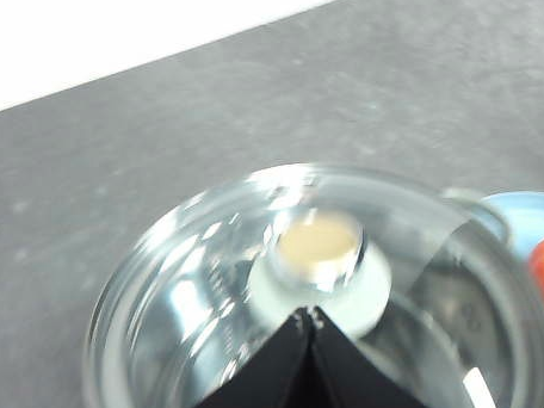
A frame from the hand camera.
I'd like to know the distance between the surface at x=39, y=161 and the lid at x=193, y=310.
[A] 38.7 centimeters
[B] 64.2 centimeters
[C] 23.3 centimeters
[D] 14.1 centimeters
[A]
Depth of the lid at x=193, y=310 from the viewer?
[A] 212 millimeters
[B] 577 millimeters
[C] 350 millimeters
[C]
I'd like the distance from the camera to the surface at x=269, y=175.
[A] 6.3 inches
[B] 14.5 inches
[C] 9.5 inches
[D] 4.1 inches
[B]
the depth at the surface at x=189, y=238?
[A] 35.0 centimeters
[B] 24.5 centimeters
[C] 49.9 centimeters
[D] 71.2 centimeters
[A]
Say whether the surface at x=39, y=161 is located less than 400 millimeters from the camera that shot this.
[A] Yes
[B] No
[B]
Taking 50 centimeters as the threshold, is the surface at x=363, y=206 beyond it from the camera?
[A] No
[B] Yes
[A]
